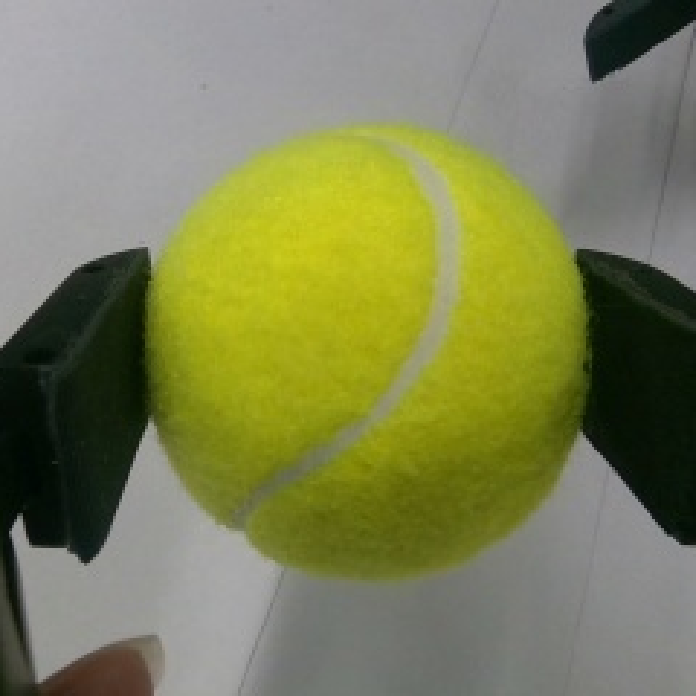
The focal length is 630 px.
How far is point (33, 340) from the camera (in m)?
0.080
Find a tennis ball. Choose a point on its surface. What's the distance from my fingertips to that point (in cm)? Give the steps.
Where the fingertips would meet: pixel (346, 321), depth ≈ 10.8 cm
Tennis ball: pixel (366, 323), depth ≈ 8.1 cm
Forward = object depth − fingertip depth = 8.1 − 10.8 = -2.7 cm
Right of the fingertips ≈ 0.1 cm
Down from the fingertips ≈ 0.1 cm
Total distance = √(forward² + right² + down²) = √((-2.7)² + 0.1² + 0.1²) = 2.7 cm
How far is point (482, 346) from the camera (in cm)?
8.2
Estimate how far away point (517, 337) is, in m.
0.084
